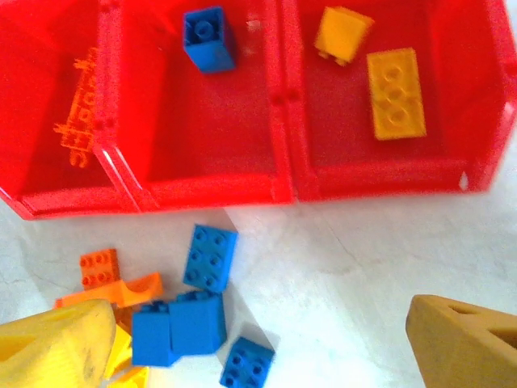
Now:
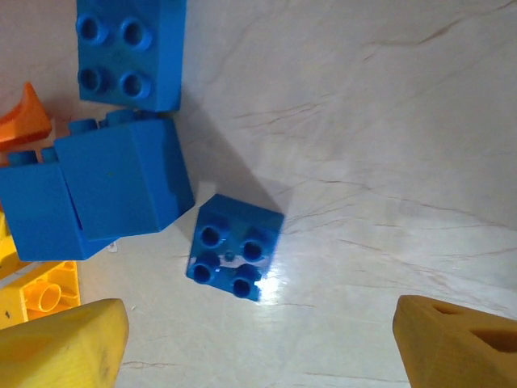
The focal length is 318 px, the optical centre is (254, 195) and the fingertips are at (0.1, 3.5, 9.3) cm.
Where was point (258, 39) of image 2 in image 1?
[267, 262]
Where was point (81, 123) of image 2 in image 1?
[183, 296]
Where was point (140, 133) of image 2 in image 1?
[211, 305]
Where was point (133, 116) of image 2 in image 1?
[207, 295]
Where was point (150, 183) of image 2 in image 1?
[212, 330]
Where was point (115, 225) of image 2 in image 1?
[190, 349]
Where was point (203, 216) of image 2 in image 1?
[234, 348]
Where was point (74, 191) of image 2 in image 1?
[173, 329]
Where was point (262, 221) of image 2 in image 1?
[263, 354]
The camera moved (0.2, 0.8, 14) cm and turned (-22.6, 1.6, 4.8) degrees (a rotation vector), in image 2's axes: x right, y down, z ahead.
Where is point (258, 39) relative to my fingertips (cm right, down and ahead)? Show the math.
Match in image 1: (267, 262)
Lens distortion: small
Corrected for the turn = (267, 262) rotated by (22.6, -1.6, -4.8) degrees = (258, 134)
Parallax in y = 134 - 39 = 95 px
Pixels from centre = 134 - 195 = -61 px
Depth = (focal length * move down - pixels from centre * move ahead) / parallax = (318 * 0.8 - (-61) * 14) / 95 = (254.4 - (-854)) / 95 = 1108.4 / 95 = 11.7 cm
Right of the camera = (x - centre x) * depth / focal length = (258 - 254) * 11.7 / 318 = 0.1 cm
Down from the camera = (y - centre y) * depth / focal length = (39 - 195) * 11.7 / 318 = -5.7 cm
From the fingertips = (right, down, depth) - fingertips = (0.1, -5.7, 11.7) - (0.1, 3.5, 9.3) = (0.0, -9.2, 2.4) cm
Between the fingers? no
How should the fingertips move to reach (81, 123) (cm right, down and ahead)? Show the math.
Match in image 1: (183, 296)
Lens distortion: small
Corrected for the turn = (183, 296) rotated by (22.6, -1.6, -4.8) degrees = (180, 173)
Parallax in x = 180 - 81 = 99 px
Pixels from centre = 180 - 254 = -74 px
Depth = (focal length * move right - pixels from centre * move ahead) / parallax = (318 * 0.2 - (-74) * 14) / 99 = (63.6 - (-1036)) / 99 = 1099.6 / 99 = 11.1 cm
Right of the camera = (x - centre x) * depth / focal length = (81 - 254) * 11.1 / 318 = -6.0 cm
Down from the camera = (y - centre y) * depth / focal length = (123 - 195) * 11.1 / 318 = -2.5 cm
From the fingertips = (right, down, depth) - fingertips = (-6.0, -2.5, 11.1) - (0.1, 3.5, 9.3) = (-6.1, -6.0, 1.8) cm
Between the fingers? no
